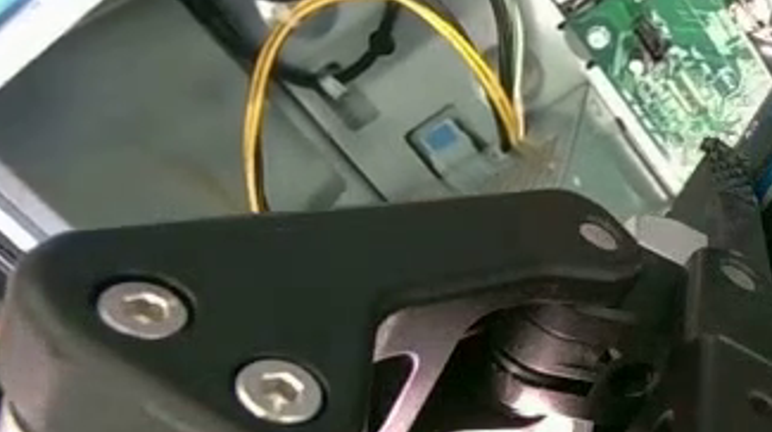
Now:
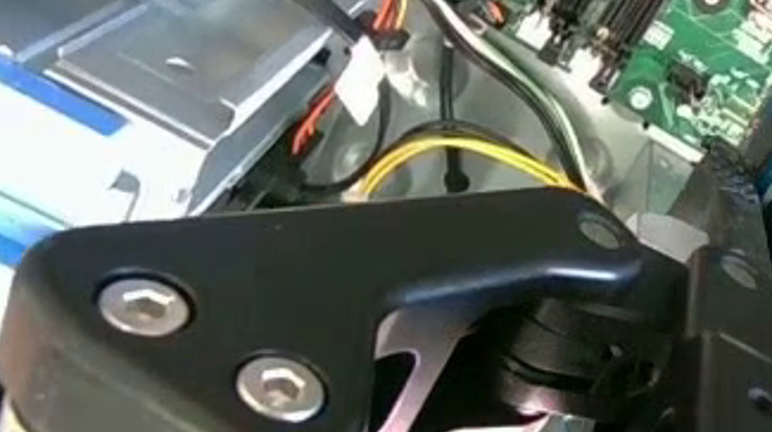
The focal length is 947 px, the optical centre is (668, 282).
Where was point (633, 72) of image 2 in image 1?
[602, 10]
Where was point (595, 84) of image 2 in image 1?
[565, 6]
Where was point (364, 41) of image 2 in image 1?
out of view
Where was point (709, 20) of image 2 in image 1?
out of view
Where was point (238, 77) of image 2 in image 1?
out of view
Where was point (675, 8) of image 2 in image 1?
out of view
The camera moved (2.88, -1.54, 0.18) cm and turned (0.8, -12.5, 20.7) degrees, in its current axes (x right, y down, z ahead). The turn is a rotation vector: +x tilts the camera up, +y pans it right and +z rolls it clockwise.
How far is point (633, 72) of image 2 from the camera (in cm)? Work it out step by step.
Match in image 1: (602, 10)
Lens distortion: small
Without the rotation = (602, 10) rotated by (-0.8, 12.5, -20.7) degrees = (715, 28)
Disparity in x = 715 − 633 = 82 px
Pixels from centre = 715 − 668 = 47 px
Depth = (focal length × move right − pixels from centre × move ahead) / disparity = (947 × 2.88 − 47 × 0.18) / 82 = (2727.36 − 8.46) / 82 = 2718.9 / 82 = 33.2 cm
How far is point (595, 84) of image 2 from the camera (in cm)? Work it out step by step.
Match in image 1: (565, 6)
Lens distortion: small
Without the rotation = (565, 6) rotated by (-0.8, 12.5, -20.7) degrees = (680, 40)
Disparity in x = 680 − 595 = 85 px
Pixels from centre = 680 − 668 = 12 px
Depth = (focal length × move right − pixels from centre × move ahead) / disparity = (947 × 2.88 − 12 × 0.18) / 85 = (2727.36 − 2.16) / 85 = 2725.2 / 85 = 32.1 cm
